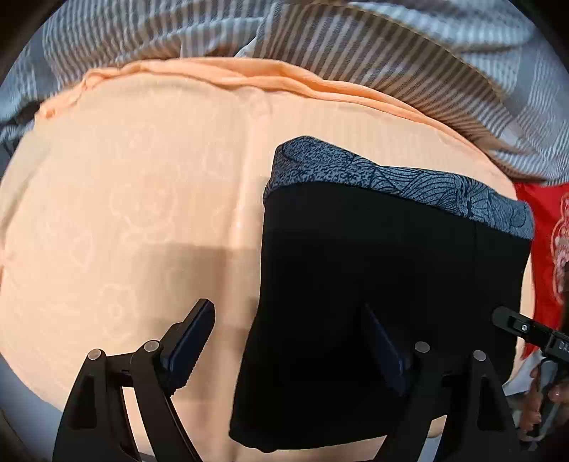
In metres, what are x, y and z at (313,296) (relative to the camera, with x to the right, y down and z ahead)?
(0.014, 0.027, 0.105)

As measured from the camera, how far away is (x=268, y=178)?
0.647 ft

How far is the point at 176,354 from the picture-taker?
0.068m

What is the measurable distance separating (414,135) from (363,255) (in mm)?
232

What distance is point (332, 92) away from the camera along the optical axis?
0.220 metres

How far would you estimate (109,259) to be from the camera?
138 mm

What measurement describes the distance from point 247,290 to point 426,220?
0.139 meters

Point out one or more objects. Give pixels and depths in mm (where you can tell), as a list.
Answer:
- grey striped blanket (320, 42)
- waistband (398, 181): 107 mm
- peach sheet (135, 220): 151 mm
- red cloth (544, 227)

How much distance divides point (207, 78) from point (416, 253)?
0.847ft

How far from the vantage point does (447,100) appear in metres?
0.190

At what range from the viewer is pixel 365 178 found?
0.108 m

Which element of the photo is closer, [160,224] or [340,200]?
[340,200]

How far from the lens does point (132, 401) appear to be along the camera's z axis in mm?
119

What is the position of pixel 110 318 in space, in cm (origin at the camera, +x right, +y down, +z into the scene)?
(-14.3, 6.3, 12.9)

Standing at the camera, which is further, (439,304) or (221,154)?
(221,154)

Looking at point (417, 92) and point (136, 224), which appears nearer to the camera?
point (136, 224)

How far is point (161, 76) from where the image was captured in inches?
6.76

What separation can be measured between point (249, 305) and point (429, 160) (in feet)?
0.898
